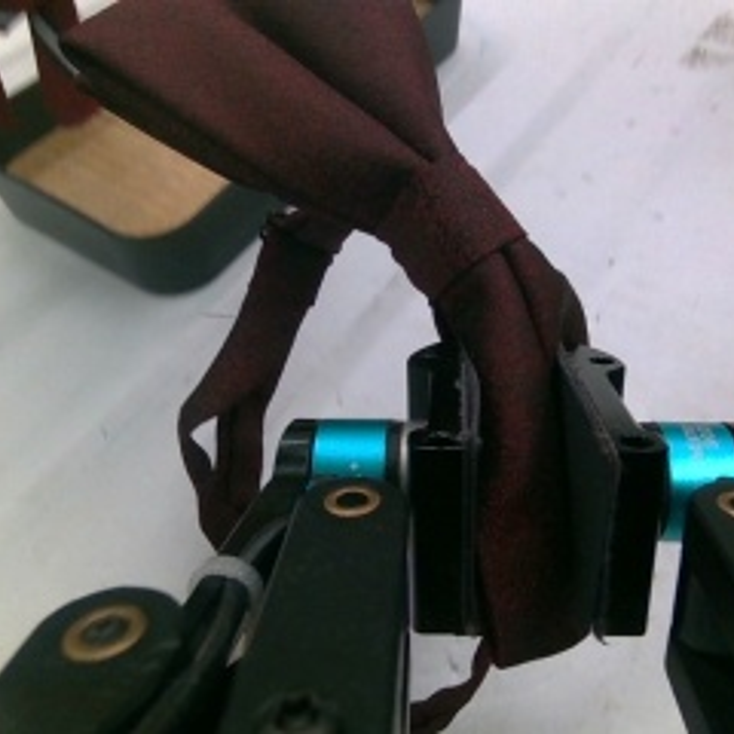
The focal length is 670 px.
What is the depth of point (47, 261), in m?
0.234
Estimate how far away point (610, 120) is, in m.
0.287
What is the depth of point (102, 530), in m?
0.184
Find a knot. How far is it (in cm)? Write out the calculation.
Position in the image: (448, 221)
Edge pixels: (399, 260), (487, 189)
Span in the image = sqrt((487 - 399)^2 + (260 - 189)^2) = 113 px
Actual span ≈ 1.5 cm
Depth = focal length * actual span / span in the image = 670 * 1.5 / 113 = 8.9 cm
